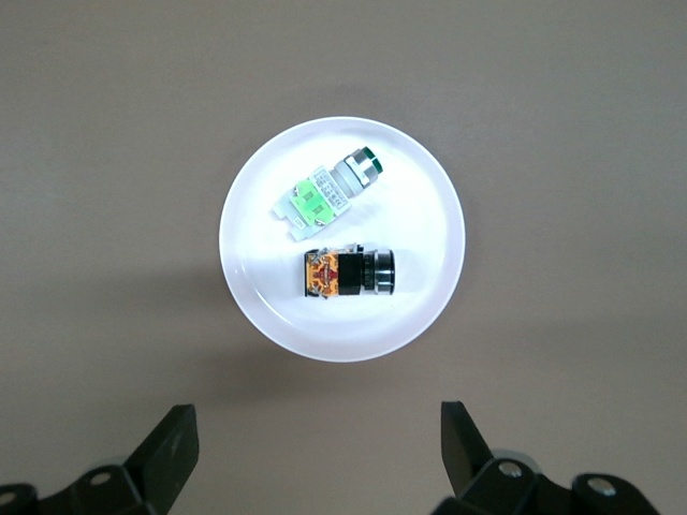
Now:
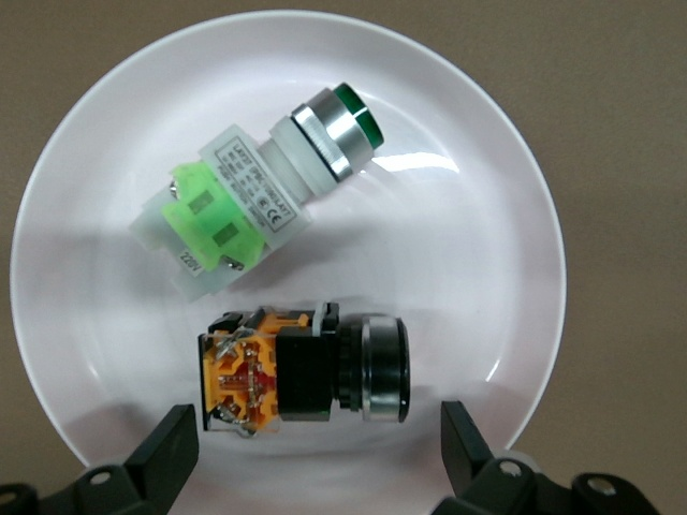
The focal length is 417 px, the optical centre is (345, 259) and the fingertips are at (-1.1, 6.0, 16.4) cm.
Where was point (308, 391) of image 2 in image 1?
[351, 278]
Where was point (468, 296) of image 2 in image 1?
[423, 243]
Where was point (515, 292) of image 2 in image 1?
[444, 242]
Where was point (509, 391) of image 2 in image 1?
[440, 287]
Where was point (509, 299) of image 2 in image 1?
[441, 245]
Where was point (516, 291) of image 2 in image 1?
[444, 242]
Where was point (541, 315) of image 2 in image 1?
[455, 252]
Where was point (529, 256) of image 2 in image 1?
[449, 224]
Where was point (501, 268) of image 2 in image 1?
[438, 230]
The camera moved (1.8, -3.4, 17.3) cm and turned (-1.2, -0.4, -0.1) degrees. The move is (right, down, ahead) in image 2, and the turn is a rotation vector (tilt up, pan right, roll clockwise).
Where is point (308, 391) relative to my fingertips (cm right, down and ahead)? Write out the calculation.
In image 1: (351, 278)
Lens distortion: small
Without the rotation = (351, 278) rotated by (1.2, 0.4, 0.1) degrees = (354, 269)
Shift in y = 269 − 391 = -122 px
Pixels from centre = 269 − 259 = 10 px
Depth = (focal length × move down − pixels from centre × move ahead) ÷ shift = (417 × (-3.4) − 10 × 17.3) ÷ (-122) = (-1417.8 − 173) ÷ (-122) = -1590.8 ÷ (-122) = 13.0 cm
Right of the camera = (x − centre x) × depth ÷ focal length = (308 − 345) × 13.0 ÷ 417 = -1.2 cm
Down from the camera = (y − centre y) × depth ÷ focal length = (391 − 259) × 13.0 ÷ 417 = 4.1 cm
Offset = (right, down, depth) − fingertips = (-1.2, 4.1, 13.0) − (-1.1, 6.0, 16.4) = (-0.1, -1.9, -3.4) cm
Is that point where the fingertips would close? no
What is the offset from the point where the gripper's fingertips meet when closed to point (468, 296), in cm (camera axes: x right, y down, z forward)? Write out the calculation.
In image 1: (423, 243)
Lens distortion: small
Without the rotation = (423, 243) rotated by (1.2, 0.4, 0.1) degrees = (426, 234)
Shift in y = 234 − 296 = -62 px
Pixels from centre = 234 − 259 = -25 px
Depth = (focal length × move down − pixels from centre × move ahead) ÷ shift = (417 × (-3.4) − (-25) × 17.3) ÷ (-62) = (-1417.8 − (-432.5)) ÷ (-62) = -985.3 ÷ (-62) = 15.9 cm
Right of the camera = (x − centre x) × depth ÷ focal length = (468 − 345) × 15.9 ÷ 417 = 4.7 cm
Down from the camera = (y − centre y) × depth ÷ focal length = (296 − 259) × 15.9 ÷ 417 = 1.4 cm
Offset = (right, down, depth) − fingertips = (4.7, 1.4, 15.9) − (-1.1, 6.0, 16.4) = (5.8, -4.6, -0.5) cm
Is that point where the fingertips would close? no
